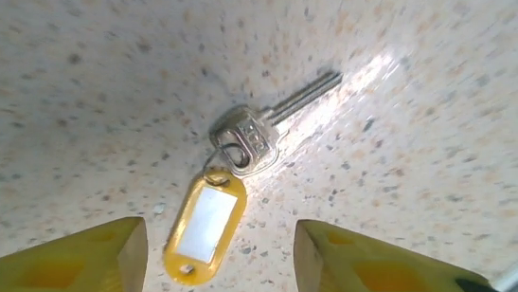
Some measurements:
Operator: Ignore everything else; how wide is the tag?
[A] 4.3 centimetres
[B] 2.3 centimetres
[C] 8.1 centimetres
[D] 15.4 centimetres
Robot: B
